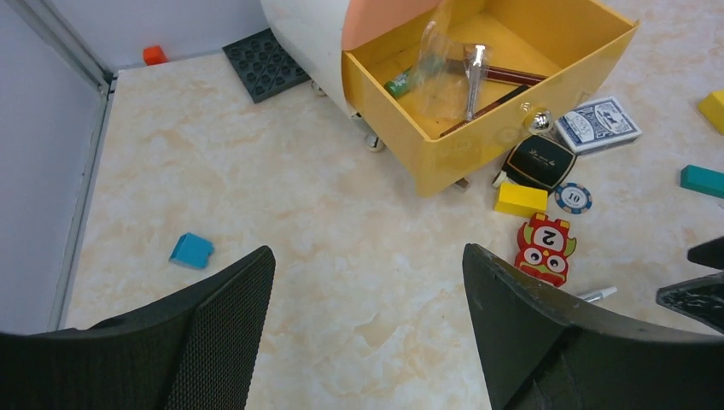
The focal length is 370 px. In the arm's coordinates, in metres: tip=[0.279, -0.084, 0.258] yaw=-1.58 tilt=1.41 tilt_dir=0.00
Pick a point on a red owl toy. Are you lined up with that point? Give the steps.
Red owl toy: pixel (546, 245)
Where the gripper would land, going straight down: (383, 354)
Offset right in the picture ~ 0.170 m
Offset up in the picture ~ 0.099 m
Picture right, in the arm's axes = (cos(yaw), sin(yaw)) = (cos(-1.58), sin(-1.58)) = (-0.009, -1.000)
Picture up, in the arm's axes = (-sin(yaw), cos(yaw)) = (1.000, -0.009)
Move = offset right * picture right + offset up * picture up = 0.170 * (-0.009, -1.000) + 0.099 * (1.000, -0.009) = (0.097, -0.171) m
New position = tip + move = (0.279, -0.084) + (0.097, -0.171) = (0.376, -0.255) m
Distance to move = sqrt(0.097**2 + (-0.171)**2) = 0.197 m
Lined up (within 0.02 m)? 0.197 >= 0.02, so no
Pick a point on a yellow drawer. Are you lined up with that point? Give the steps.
Yellow drawer: pixel (559, 38)
Where the gripper would land, going straight down: (383, 354)
Offset right in the picture ~ 0.187 m
Offset up in the picture ~ 0.272 m
Picture right, in the arm's axes = (cos(yaw), sin(yaw)) = (cos(-1.58), sin(-1.58)) = (-0.009, -1.000)
Picture up, in the arm's axes = (-sin(yaw), cos(yaw)) = (1.000, -0.009)
Move = offset right * picture right + offset up * picture up = 0.187 * (-0.009, -1.000) + 0.272 * (1.000, -0.009) = (0.270, -0.189) m
New position = tip + move = (0.279, -0.084) + (0.270, -0.189) = (0.549, -0.273) m
Distance to move = sqrt(0.270**2 + (-0.189)**2) = 0.330 m
Lined up (within 0.02 m)? 0.330 >= 0.02, so no
